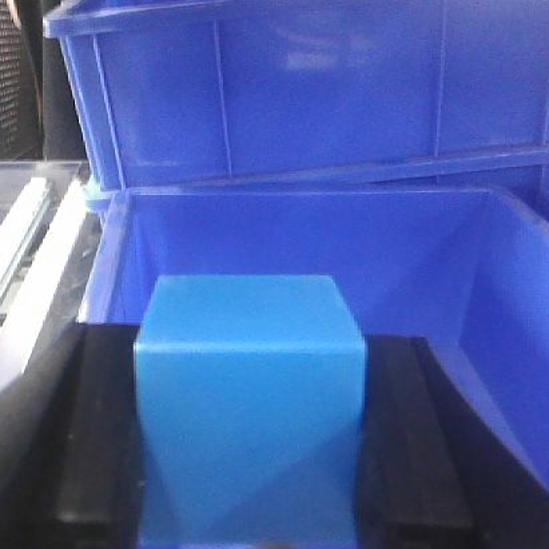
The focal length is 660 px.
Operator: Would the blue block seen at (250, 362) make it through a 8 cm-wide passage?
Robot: Yes
